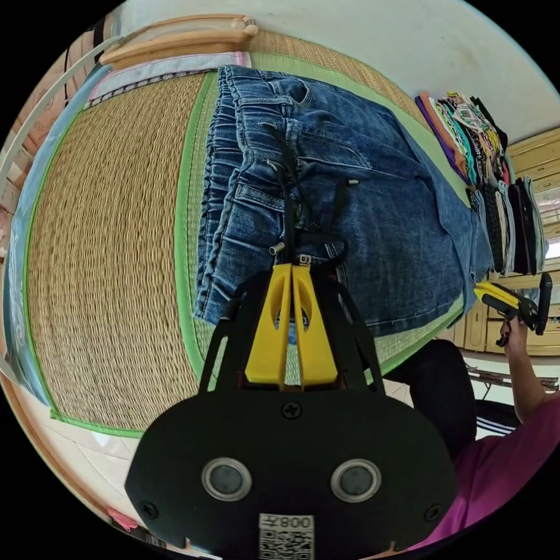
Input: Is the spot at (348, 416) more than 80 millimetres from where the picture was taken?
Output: No
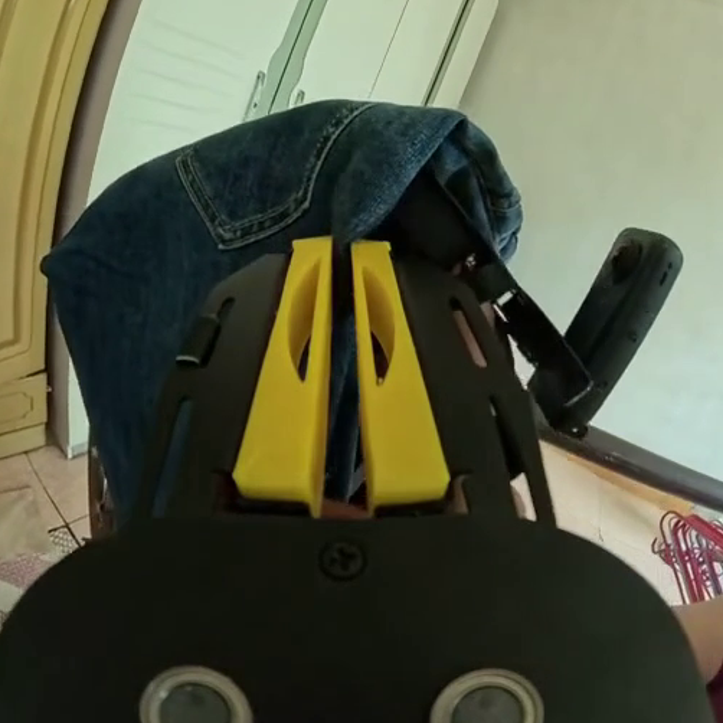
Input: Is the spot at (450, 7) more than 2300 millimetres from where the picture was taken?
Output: No
